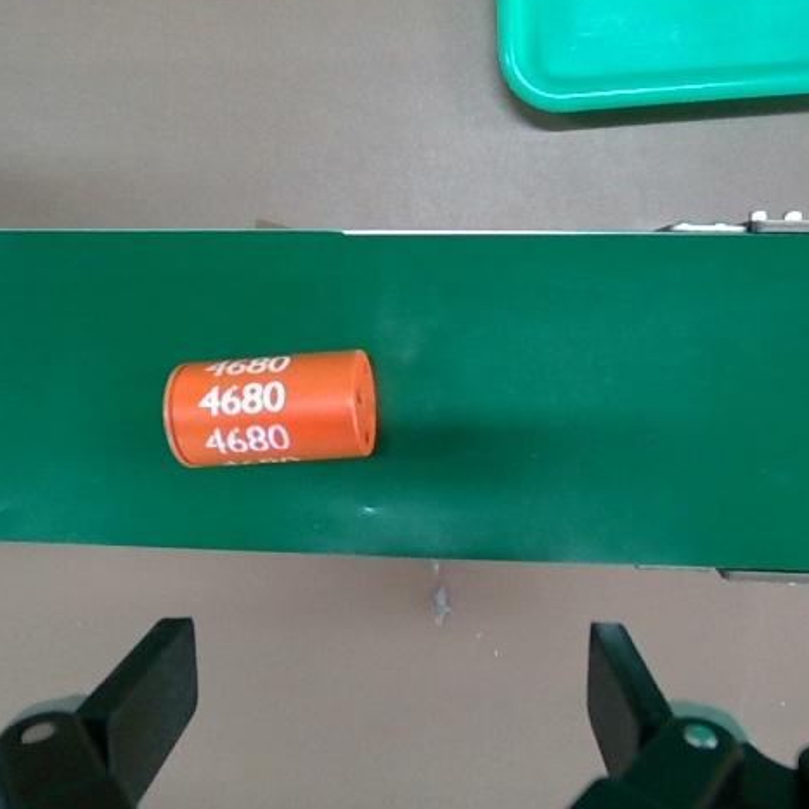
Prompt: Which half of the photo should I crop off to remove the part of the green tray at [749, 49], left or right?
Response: right

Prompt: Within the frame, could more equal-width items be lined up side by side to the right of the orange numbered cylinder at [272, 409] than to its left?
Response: yes

